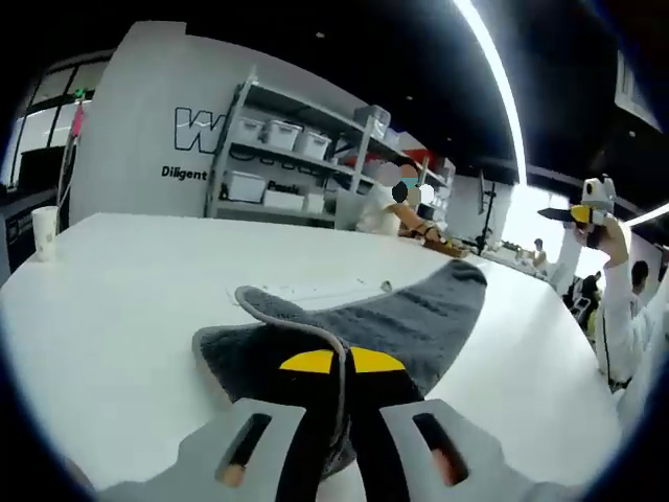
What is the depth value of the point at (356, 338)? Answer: Around 0.179 metres.
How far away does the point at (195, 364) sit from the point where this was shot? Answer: Around 0.121 metres.
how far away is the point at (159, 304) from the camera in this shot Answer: Around 0.169 metres.
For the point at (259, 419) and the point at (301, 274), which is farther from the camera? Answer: The point at (301, 274).
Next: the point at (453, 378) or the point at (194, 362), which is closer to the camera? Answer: The point at (194, 362).
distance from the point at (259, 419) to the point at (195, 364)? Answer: Around 0.105 metres.
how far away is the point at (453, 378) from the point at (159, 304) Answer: Around 0.287 metres.
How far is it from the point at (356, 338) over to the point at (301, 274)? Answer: Around 0.147 metres.
